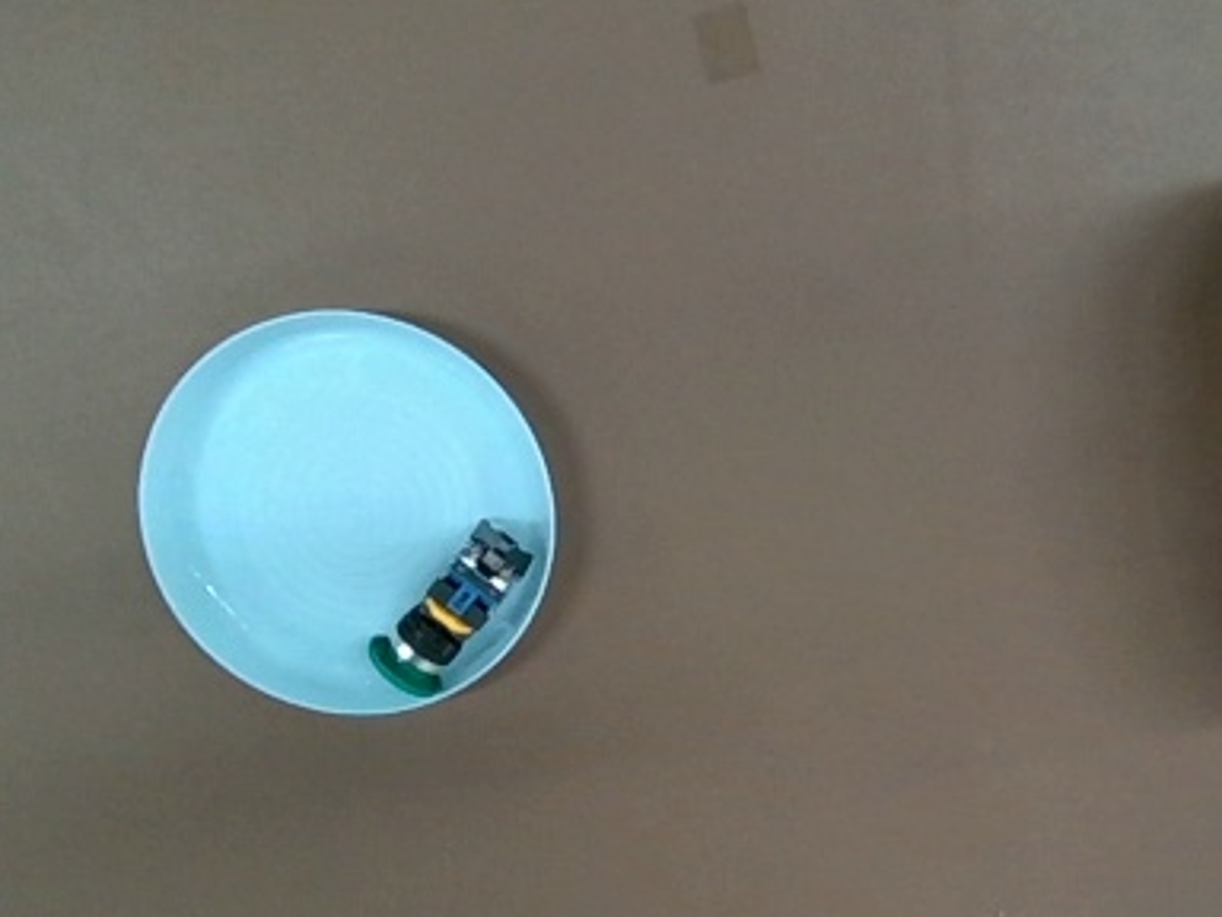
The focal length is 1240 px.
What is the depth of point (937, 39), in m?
0.53
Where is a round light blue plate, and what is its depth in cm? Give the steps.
Position in the image: (323, 463)
Edges: (141, 514), (552, 514)
Apparent size = 552 - 141 = 411 px
True size ≈ 18.7 cm
Depth = focal length · true size / apparent size = 1240 · 18.7 / 411 = 56.4 cm
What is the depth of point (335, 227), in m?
0.54
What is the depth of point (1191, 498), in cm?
57.6
